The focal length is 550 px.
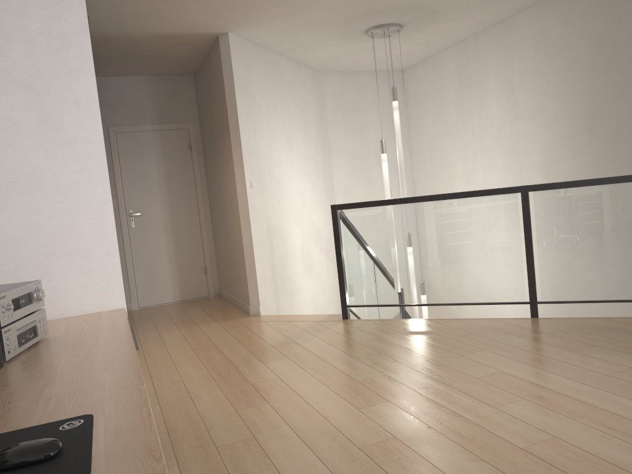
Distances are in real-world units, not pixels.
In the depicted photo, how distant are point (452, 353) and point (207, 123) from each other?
399 centimetres

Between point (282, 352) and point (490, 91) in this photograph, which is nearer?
point (282, 352)

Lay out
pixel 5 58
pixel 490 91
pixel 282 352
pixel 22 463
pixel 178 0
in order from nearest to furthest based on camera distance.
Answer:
pixel 22 463 < pixel 5 58 < pixel 282 352 < pixel 178 0 < pixel 490 91

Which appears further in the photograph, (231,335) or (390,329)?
(231,335)

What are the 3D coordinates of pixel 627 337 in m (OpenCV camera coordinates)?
(1.96, 0.63, 3.43)

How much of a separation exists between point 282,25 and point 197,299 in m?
3.35

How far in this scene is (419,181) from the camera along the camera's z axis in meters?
7.57

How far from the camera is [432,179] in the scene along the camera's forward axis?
7.29 m

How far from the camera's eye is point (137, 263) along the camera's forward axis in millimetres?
6410

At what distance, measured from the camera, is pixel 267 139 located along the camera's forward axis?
5686mm

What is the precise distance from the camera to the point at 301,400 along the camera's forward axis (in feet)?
9.68

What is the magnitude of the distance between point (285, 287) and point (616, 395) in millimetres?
3687

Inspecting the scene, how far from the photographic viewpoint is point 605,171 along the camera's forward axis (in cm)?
480

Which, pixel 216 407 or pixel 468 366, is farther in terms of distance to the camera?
pixel 468 366

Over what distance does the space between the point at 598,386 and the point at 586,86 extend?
3163 mm

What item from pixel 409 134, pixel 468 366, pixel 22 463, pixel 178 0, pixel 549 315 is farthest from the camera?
pixel 409 134

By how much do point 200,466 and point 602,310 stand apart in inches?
163

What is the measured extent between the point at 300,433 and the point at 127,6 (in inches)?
137

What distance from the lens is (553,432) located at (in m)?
2.28

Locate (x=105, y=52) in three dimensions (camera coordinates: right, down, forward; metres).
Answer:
(-2.05, -1.80, 5.32)

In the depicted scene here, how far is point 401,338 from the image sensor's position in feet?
13.0

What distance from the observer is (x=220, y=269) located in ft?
21.6

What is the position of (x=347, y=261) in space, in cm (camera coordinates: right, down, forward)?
(27, 21, 472)
